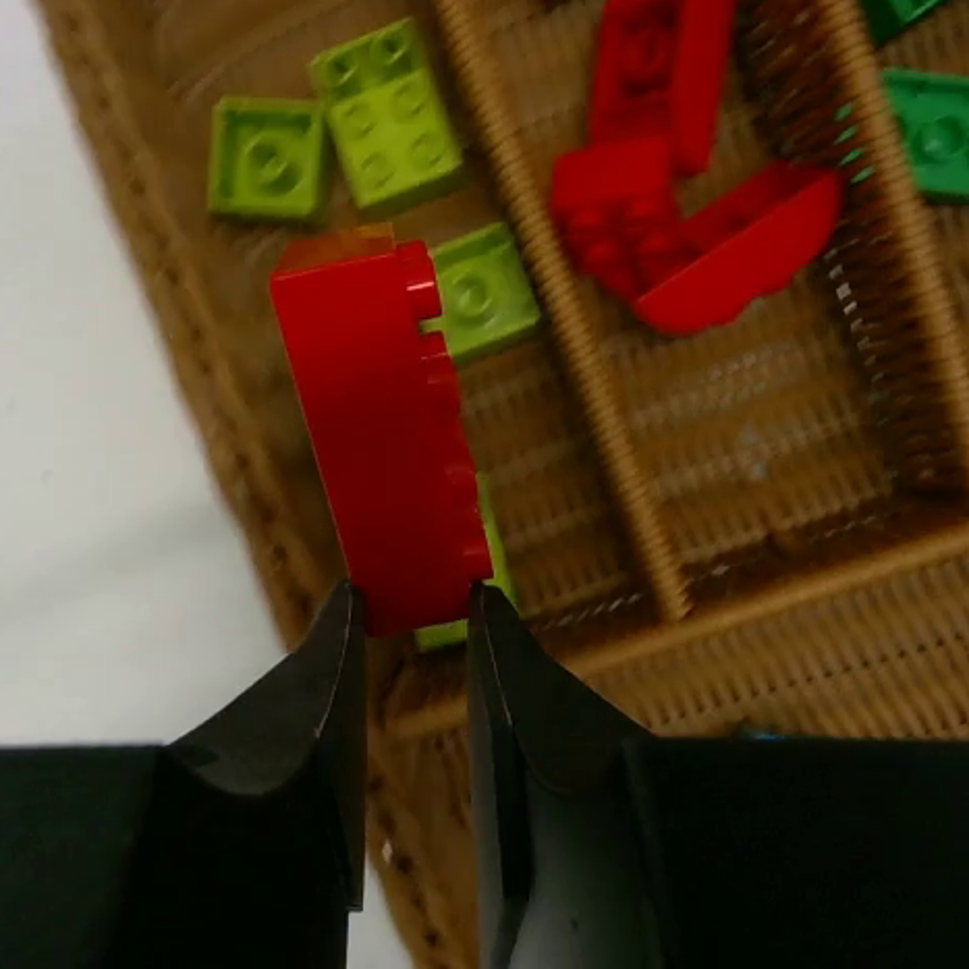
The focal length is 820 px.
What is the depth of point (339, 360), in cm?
12.3
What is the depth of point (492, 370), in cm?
26.6
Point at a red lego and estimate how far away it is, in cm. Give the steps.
Location: (374, 378)
Opposite edges: (314, 444), (460, 413)
Apparent size = √((460 − 314)² + (444 − 413)²) = 149 px
Actual size ≈ 2.4 cm
Depth = focal length × actual size / apparent size = 820 × 2.4 / 149 = 13.2 cm
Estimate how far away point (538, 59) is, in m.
0.258
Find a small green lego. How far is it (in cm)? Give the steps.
Location: (268, 144)
Opposite edges: (265, 218), (273, 100)
Apparent size = √((273 − 265)² + (218 − 100)²) = 118 px
Actual size ≈ 3.5 cm
Depth = focal length × actual size / apparent size = 820 × 3.5 / 118 = 24.3 cm
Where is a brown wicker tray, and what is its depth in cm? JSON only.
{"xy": [799, 517], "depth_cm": 25.8}
